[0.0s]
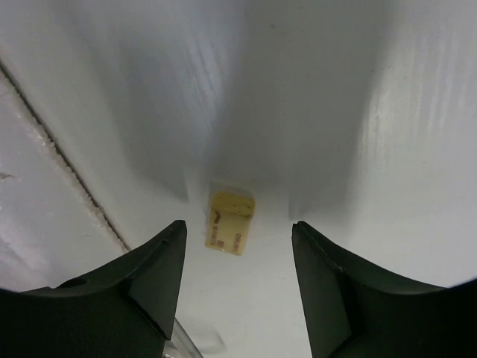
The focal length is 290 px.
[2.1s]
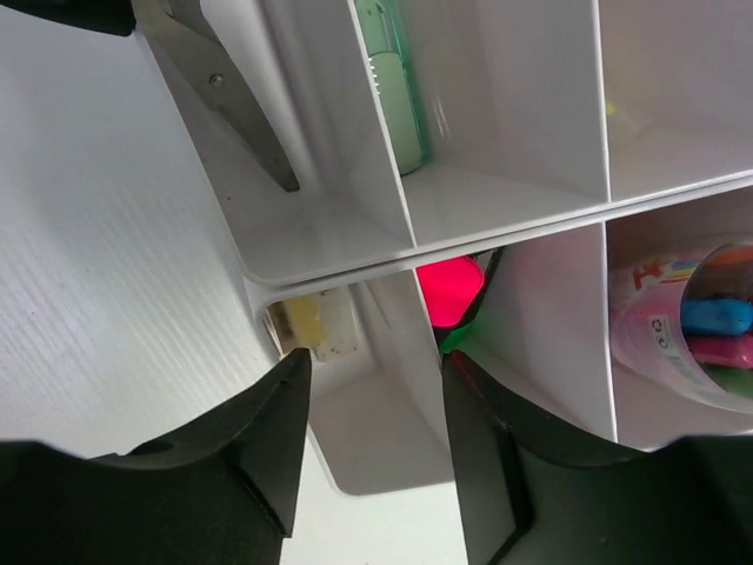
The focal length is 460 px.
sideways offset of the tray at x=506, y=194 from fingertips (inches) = right by 1.7
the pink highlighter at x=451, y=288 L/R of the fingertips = right
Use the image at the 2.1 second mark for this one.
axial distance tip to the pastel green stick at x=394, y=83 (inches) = 4.4
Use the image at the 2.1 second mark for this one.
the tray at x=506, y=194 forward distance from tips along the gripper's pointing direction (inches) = 1.5
